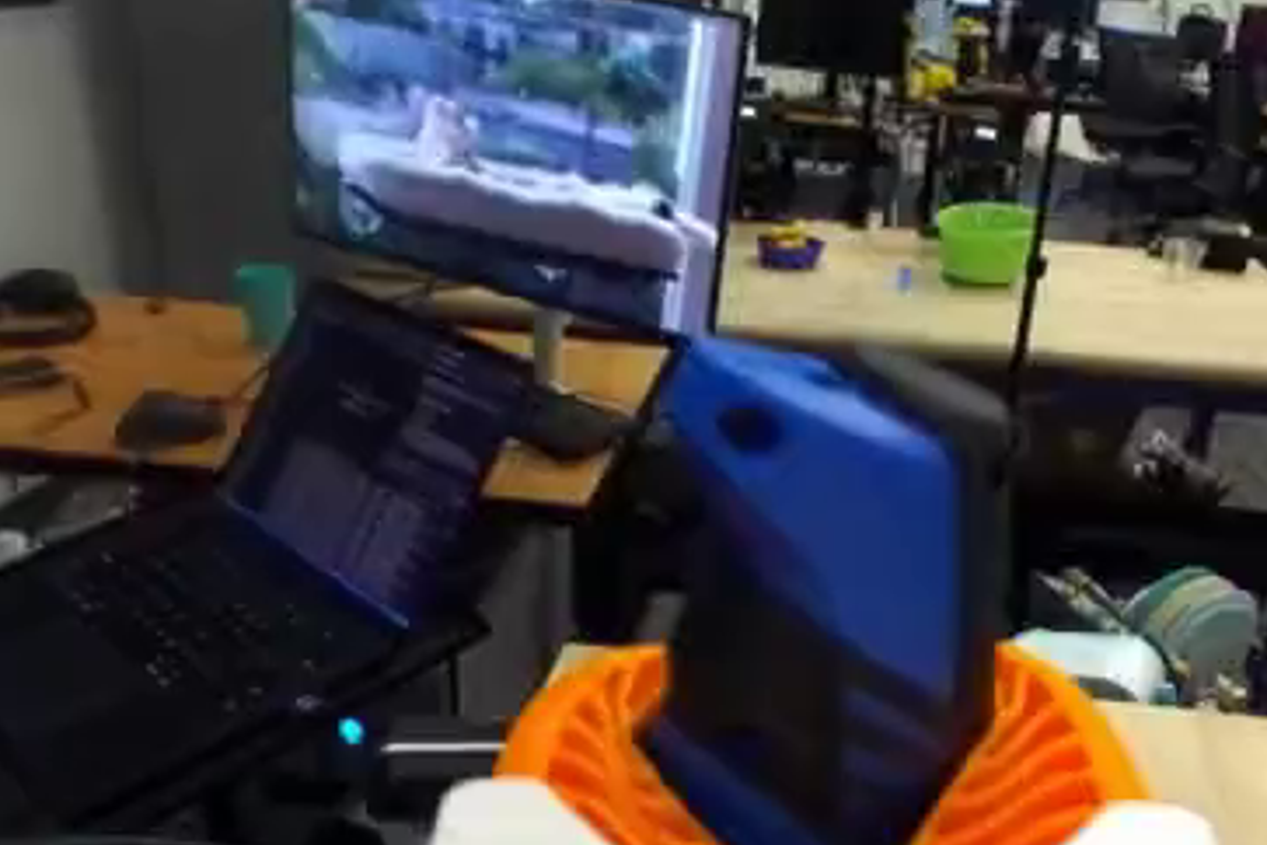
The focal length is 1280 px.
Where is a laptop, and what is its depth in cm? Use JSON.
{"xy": [218, 616], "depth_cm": 92.4}
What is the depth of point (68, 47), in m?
3.055
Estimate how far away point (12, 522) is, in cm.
296.8
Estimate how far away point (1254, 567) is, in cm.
241.4
